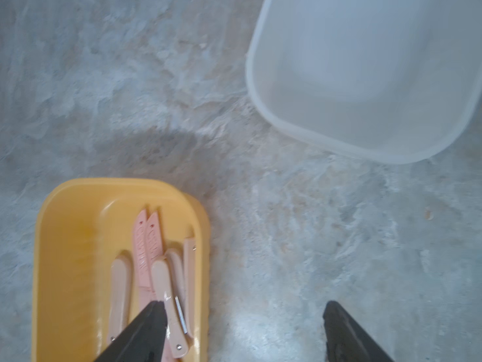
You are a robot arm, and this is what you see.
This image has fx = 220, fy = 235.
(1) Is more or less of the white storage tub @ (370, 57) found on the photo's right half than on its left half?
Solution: more
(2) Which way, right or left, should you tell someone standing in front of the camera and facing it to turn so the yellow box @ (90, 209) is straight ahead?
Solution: right
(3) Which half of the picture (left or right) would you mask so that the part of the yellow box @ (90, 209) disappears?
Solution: left
